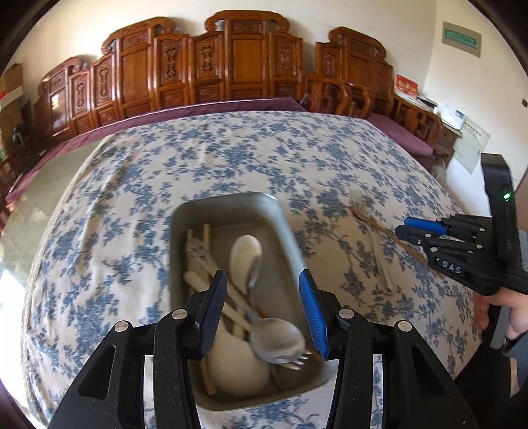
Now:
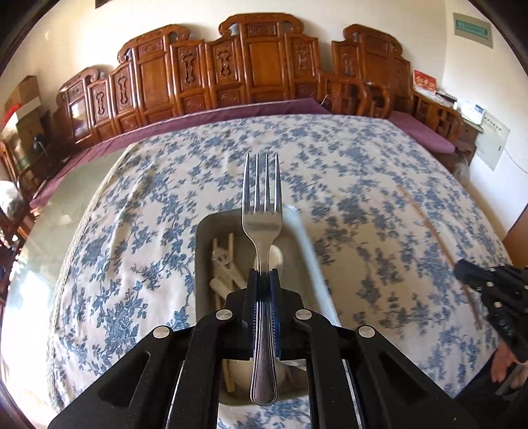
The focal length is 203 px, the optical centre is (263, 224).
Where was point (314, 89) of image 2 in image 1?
[294, 89]
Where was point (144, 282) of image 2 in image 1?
[115, 277]
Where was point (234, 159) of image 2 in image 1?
[211, 151]
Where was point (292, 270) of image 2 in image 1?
[272, 262]
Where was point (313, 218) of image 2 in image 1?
[291, 210]
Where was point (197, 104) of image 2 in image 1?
[176, 99]
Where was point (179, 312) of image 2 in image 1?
[152, 308]
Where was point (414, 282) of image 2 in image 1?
[397, 275]
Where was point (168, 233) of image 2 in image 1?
[140, 225]
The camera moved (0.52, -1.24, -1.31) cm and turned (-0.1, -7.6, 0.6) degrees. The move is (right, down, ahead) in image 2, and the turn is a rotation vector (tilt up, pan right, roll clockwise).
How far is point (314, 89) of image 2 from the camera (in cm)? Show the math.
In image 1: (294, 89)
Lens distortion: too large to triangulate
Depth: about 106.8 cm
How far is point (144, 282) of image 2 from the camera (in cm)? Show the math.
In image 1: (115, 277)
Lens distortion: too large to triangulate
Depth: about 23.8 cm
